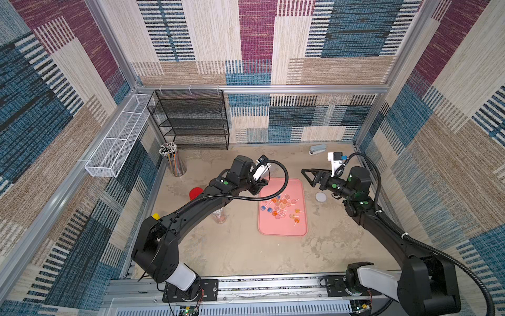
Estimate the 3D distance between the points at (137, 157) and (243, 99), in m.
0.604
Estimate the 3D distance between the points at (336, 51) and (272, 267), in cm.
94.0
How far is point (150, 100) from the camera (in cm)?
89.4
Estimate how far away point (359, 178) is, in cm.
61.3
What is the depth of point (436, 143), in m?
0.724
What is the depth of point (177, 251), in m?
0.453
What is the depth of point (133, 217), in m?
0.926
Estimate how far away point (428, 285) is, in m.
0.407
